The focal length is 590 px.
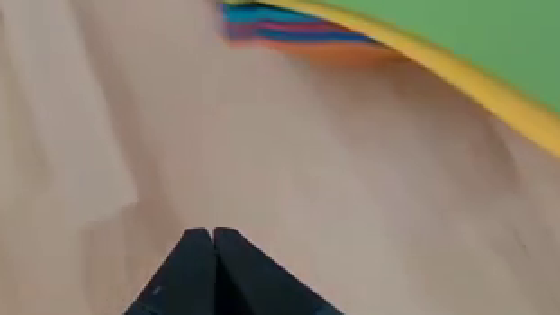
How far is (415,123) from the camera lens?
22.3cm

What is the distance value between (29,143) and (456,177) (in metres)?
0.205

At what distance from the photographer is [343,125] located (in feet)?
0.761

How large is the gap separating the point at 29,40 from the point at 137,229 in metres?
0.124

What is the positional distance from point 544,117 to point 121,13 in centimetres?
19.2

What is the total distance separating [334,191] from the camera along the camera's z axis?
231mm

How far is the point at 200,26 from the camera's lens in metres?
0.258

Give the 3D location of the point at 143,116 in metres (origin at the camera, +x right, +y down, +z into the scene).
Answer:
(-0.064, -0.019, 0.266)

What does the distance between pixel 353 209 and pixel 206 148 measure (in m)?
0.068

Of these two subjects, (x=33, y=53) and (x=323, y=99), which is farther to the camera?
(x=33, y=53)

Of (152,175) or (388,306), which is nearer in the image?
(388,306)

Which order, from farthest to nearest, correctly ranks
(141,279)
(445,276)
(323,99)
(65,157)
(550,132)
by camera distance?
(65,157) → (141,279) → (323,99) → (445,276) → (550,132)

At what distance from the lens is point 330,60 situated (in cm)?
23.6

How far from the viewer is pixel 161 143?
261mm

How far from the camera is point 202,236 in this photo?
0.334 feet

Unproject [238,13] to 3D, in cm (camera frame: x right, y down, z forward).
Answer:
(-1.3, -4.4, 17.8)

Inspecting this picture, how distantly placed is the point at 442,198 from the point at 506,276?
0.103ft

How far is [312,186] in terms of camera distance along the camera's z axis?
0.234 metres

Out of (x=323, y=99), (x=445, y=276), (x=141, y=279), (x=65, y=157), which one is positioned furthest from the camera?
(x=65, y=157)

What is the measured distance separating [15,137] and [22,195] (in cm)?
3.2

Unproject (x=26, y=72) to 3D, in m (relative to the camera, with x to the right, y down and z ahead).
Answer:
(-0.136, -0.046, 0.296)

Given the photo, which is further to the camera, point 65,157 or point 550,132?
point 65,157

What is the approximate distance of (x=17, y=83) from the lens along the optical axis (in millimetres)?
297
